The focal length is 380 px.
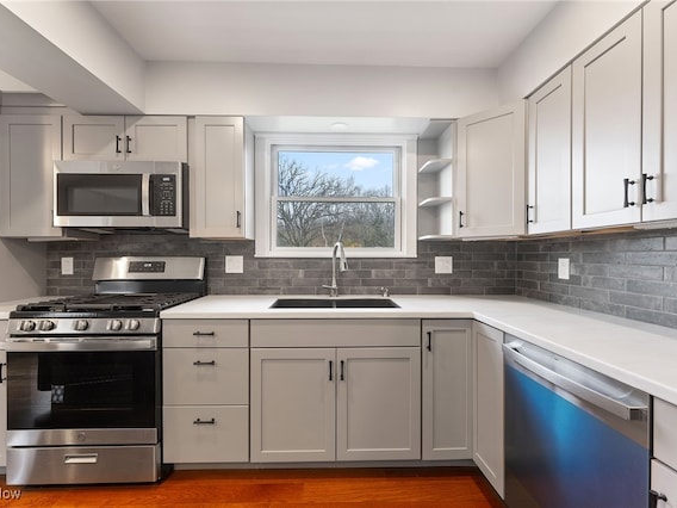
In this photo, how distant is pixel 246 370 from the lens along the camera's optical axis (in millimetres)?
2024

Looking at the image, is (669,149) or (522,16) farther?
(522,16)

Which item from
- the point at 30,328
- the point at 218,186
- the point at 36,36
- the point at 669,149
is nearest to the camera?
the point at 669,149

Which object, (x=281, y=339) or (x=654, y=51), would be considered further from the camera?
(x=281, y=339)

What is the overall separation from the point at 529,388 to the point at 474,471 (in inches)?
36.5

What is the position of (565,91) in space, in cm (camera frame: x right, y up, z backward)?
(105, 75, -177)

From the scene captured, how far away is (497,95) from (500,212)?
836 millimetres

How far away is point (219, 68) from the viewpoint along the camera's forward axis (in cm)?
239

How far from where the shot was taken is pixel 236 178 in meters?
2.40

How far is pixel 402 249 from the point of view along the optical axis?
9.30 feet

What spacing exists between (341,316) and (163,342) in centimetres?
94

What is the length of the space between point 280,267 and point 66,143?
1555mm

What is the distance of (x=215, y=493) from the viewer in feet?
6.36

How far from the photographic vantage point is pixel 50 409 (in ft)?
6.41

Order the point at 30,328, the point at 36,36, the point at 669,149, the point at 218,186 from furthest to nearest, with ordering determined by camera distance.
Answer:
the point at 218,186 → the point at 30,328 → the point at 36,36 → the point at 669,149

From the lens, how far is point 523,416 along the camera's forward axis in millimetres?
1555

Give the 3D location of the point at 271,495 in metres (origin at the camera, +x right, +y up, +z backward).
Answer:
(-0.34, -1.22, -1.92)

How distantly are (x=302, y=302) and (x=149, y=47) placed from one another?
1.80 m

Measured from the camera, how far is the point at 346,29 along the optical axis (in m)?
2.05

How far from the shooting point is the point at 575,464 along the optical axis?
48.4 inches

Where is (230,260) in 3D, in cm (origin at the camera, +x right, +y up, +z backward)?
(-77, -5, -271)

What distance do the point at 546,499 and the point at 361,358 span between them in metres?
0.97
